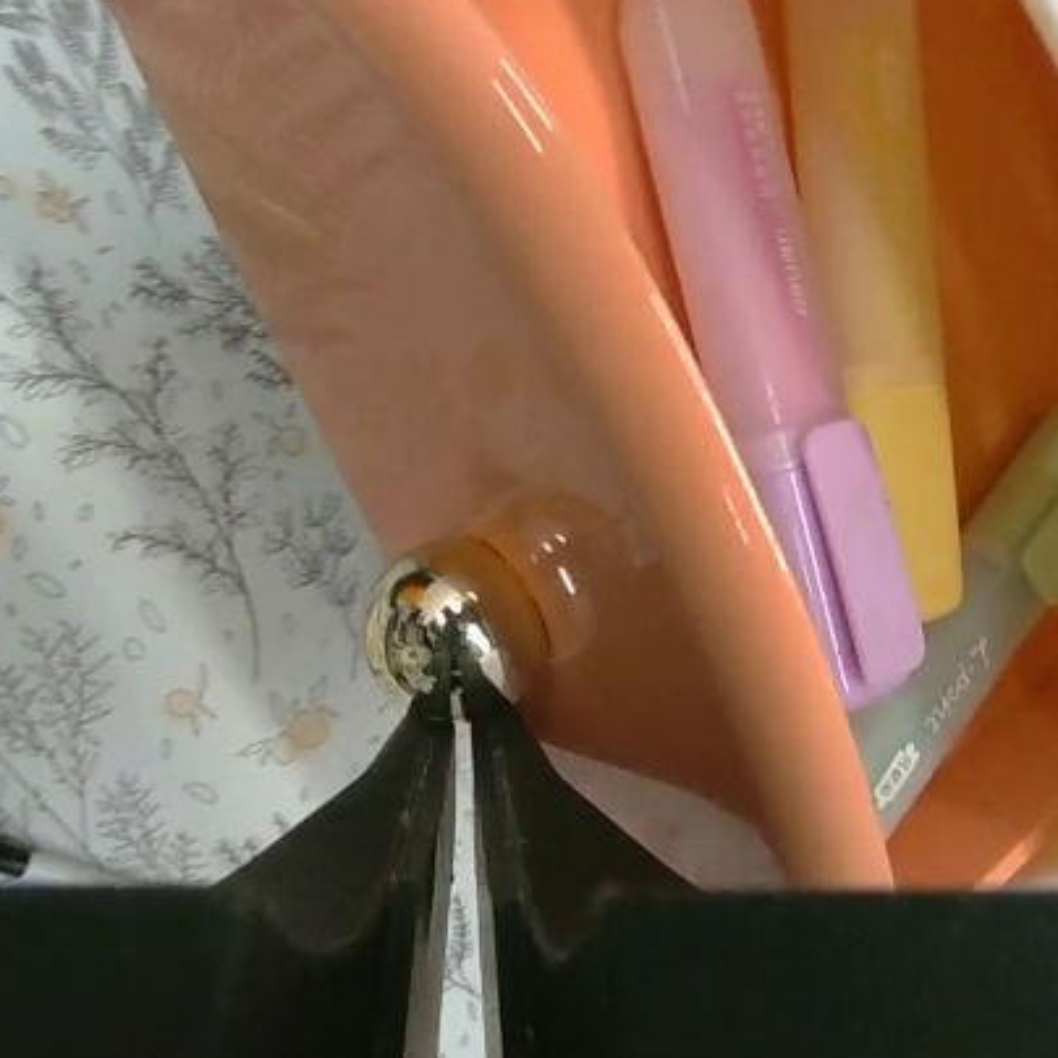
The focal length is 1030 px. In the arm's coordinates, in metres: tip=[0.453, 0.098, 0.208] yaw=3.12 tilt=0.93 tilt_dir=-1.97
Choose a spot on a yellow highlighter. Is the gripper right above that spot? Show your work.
Yellow highlighter: pixel (852, 35)
Going straight down, the gripper lands at: (201, 625)
Gap right in the image ≈ 0.069 m
Gap up in the image ≈ 0.110 m
Image right, in the arm's axes = (cos(yaw), sin(yaw)) = (cos(3.12), sin(3.12)) = (-1.000, 0.022)
Image up, in the arm's axes = (-sin(yaw), cos(yaw)) = (-0.022, -1.000)
Move = gap right × image right + gap up × image up = 0.069 × (-1.000, 0.022) + 0.110 × (-0.022, -1.000) = (-0.071, -0.108) m
New position = tip + move = (0.453, 0.098) + (-0.071, -0.108) = (0.382, -0.010) m
Length of the move = √((-0.071)² + (-0.108)²) = 0.129 m
Lined up (within 0.02 m)? 0.129 ≥ 0.02, so no
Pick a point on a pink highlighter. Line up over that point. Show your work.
Pink highlighter: pixel (708, 100)
Going straight down, the gripper lands at: (201, 625)
Gap right in the image ≈ 0.043 m
Gap up in the image ≈ 0.096 m
Image right, in the arm's axes = (cos(yaw), sin(yaw)) = (cos(3.12), sin(3.12)) = (-1.000, 0.022)
Image up, in the arm's axes = (-sin(yaw), cos(yaw)) = (-0.022, -1.000)
Move = gap right × image right + gap up × image up = 0.043 × (-1.000, 0.022) + 0.096 × (-0.022, -1.000) = (-0.045, -0.095) m
New position = tip + move = (0.453, 0.098) + (-0.045, -0.095) = (0.408, 0.003) m
Length of the move = √((-0.045)² + (-0.095)²) = 0.105 m
Lined up before moving (within 0.02 m)? 0.105 ≥ 0.02, so no
